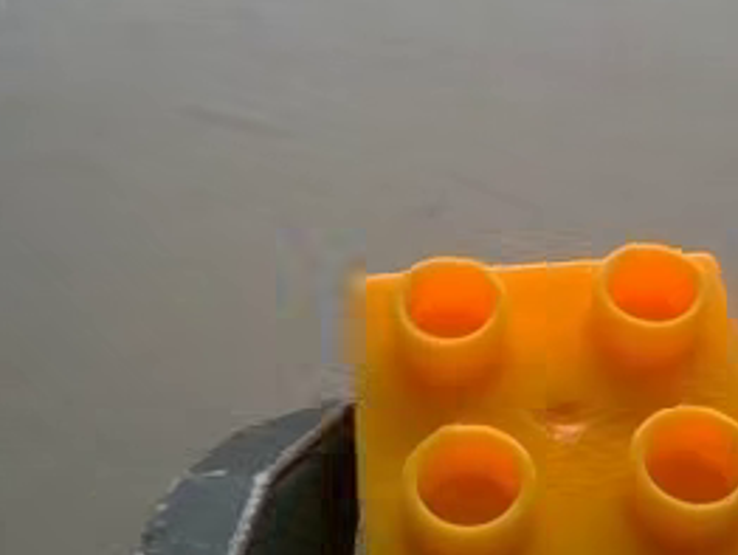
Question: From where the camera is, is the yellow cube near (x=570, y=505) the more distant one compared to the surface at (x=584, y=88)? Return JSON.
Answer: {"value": false}

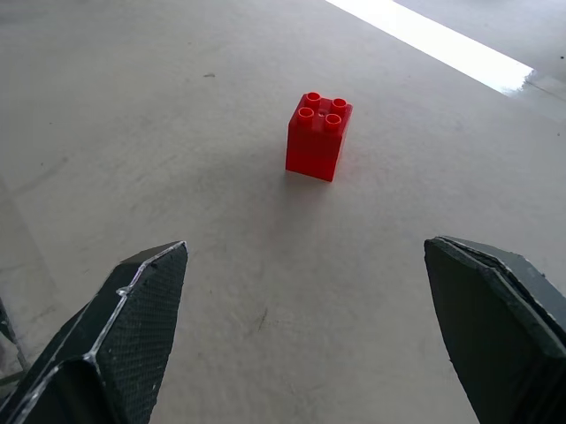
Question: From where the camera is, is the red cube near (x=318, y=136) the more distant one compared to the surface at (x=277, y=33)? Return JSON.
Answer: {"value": false}

